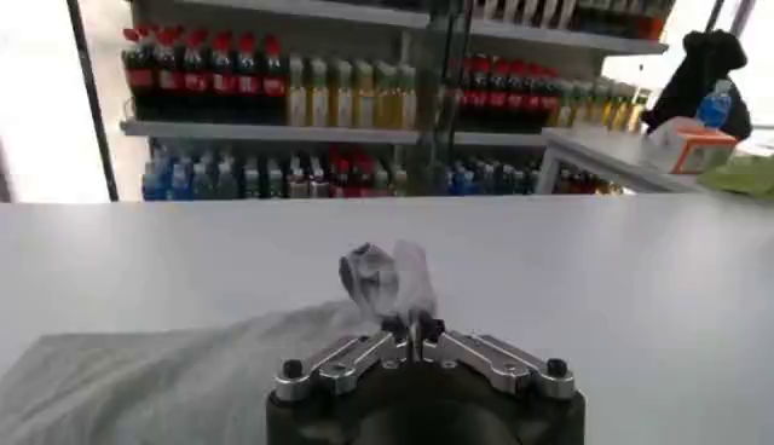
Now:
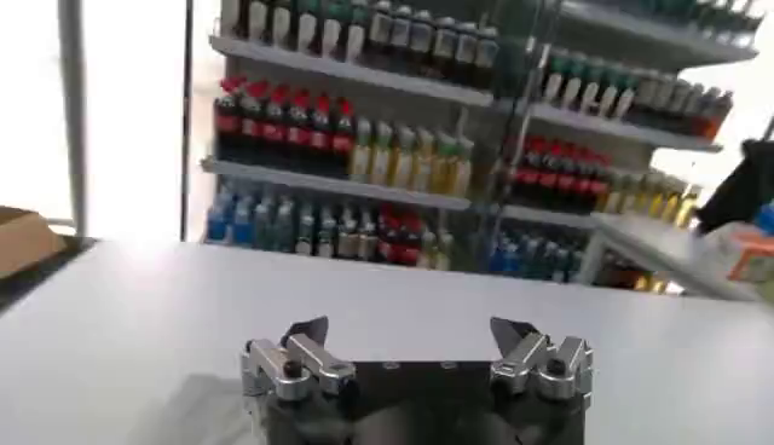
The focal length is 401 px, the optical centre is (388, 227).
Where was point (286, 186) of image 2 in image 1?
[222, 141]
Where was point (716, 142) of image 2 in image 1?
[662, 41]
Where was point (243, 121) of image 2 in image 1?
[159, 74]
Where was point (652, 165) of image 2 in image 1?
[603, 74]
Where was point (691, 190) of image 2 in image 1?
[640, 94]
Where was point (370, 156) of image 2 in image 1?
[307, 97]
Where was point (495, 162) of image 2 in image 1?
[439, 88]
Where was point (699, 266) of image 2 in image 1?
[646, 166]
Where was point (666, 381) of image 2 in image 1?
[606, 275]
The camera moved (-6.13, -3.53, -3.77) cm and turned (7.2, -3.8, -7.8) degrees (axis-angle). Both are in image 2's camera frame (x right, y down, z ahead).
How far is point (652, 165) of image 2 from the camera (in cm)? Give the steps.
In image 1: (603, 74)
Lens distortion: small
With the camera's turn undone = (603, 74) rotated by (-7.2, 3.8, 7.8) degrees = (646, 156)
Parallax in y = 156 − 165 = -9 px, too small to triangulate
Depth by eye ≈ 189.3 cm
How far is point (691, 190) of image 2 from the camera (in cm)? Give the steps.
In image 1: (640, 94)
Lens distortion: small
With the camera's turn undone = (640, 94) rotated by (-7.2, 3.8, 7.8) degrees = (684, 180)
Parallax in y = 180 − 190 = -10 px
Pixels from centre = 180 − 227 = -47 px
Depth = (focal length × move down − pixels from centre × move ahead) ÷ parallax = (401 × (-3.53) − (-47) × (-3.77)) ÷ (-10) = (-1415.53 − 177.19) ÷ (-10) = -1592.72 ÷ (-10) = 159.3 cm
